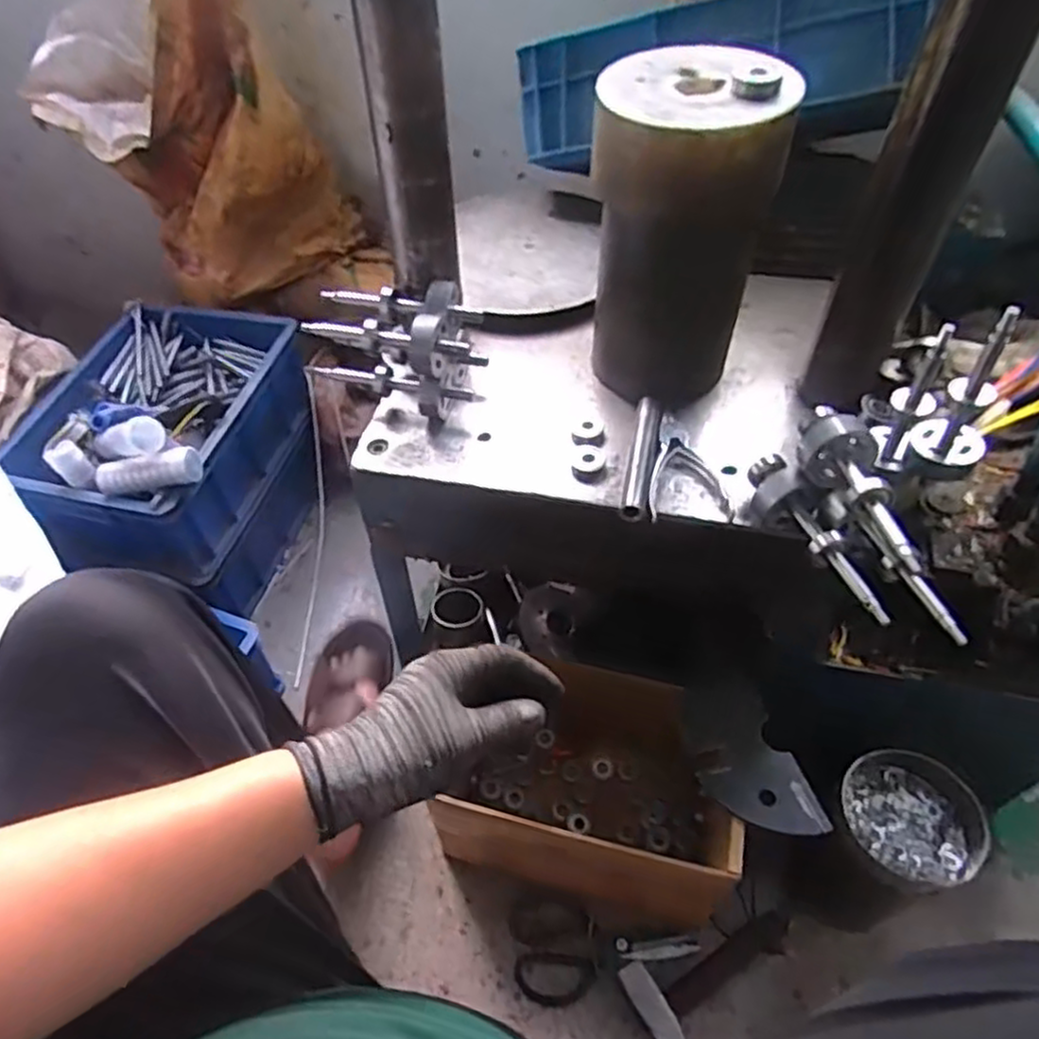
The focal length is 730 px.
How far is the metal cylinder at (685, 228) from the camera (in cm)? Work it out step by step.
Edges: (714, 45), (621, 399)
Physical size ≈ 32.0 cm
Size in pixels = √((714 − 621)² + (399 − 45)²) = 366 px
Depth = focal length × physical size ÷ size in pixels = 730 × 32.0 ÷ 366 = 63.8 cm
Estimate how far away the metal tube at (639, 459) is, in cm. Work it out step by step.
Edges: (653, 400), (631, 520)
Physical size ≈ 11.0 cm
Size in pixels = √((653 − 631)² + (520 − 400)²) = 122 px
Depth = focal length × physical size ÷ size in pixels = 730 × 11.0 ÷ 122 = 65.8 cm
